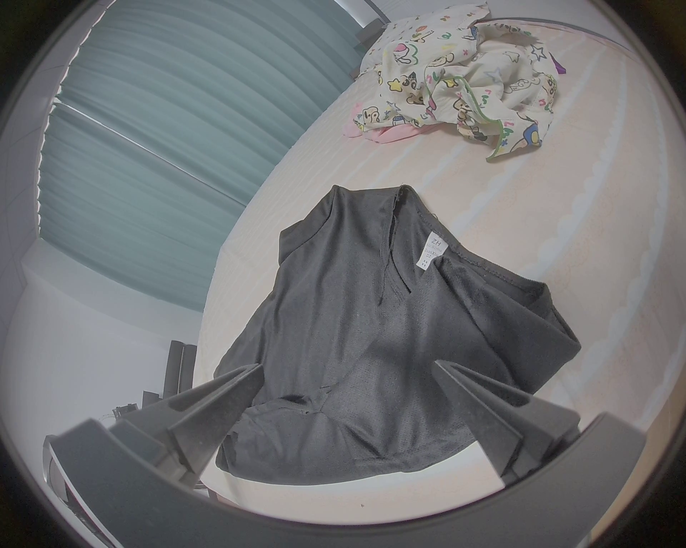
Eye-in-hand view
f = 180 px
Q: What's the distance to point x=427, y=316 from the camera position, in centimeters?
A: around 13.4 cm
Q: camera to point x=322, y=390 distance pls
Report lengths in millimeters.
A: around 176 mm
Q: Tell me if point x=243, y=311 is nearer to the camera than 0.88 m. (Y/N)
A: Y
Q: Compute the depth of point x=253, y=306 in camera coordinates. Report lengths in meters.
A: around 0.391 m
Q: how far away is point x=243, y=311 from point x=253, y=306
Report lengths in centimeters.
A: around 6.2 cm
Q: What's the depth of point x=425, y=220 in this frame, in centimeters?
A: around 16.0 cm
